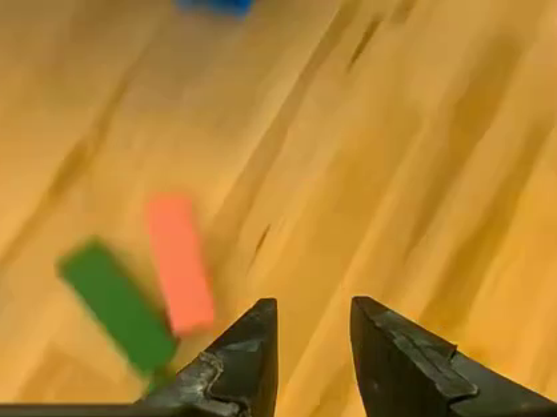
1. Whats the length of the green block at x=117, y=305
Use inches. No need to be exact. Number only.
3
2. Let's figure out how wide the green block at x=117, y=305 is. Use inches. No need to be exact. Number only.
1
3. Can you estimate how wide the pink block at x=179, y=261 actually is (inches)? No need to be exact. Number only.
1
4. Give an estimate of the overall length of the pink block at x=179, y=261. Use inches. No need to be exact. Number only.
3
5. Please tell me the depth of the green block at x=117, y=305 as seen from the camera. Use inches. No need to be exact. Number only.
9
